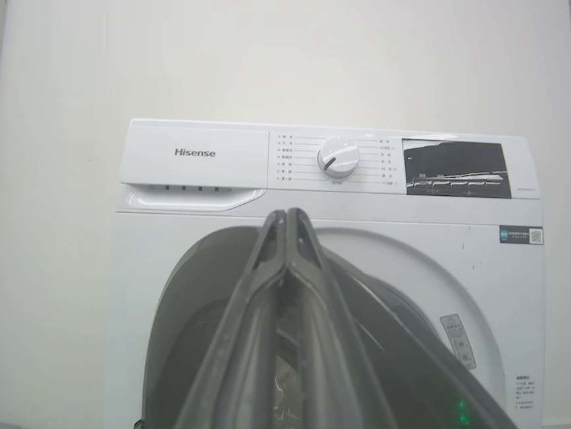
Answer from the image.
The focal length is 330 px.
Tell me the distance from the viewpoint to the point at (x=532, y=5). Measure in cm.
Approximately 103.2 centimeters
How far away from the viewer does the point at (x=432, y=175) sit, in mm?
Approximately 465 millimeters
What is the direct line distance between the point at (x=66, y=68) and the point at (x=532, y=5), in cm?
Approximately 155.9 centimeters
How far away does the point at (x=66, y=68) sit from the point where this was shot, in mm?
Approximately 1005 millimeters
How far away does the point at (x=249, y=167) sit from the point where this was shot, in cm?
Approximately 45.8 centimeters
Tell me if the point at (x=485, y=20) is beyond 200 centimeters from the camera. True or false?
False
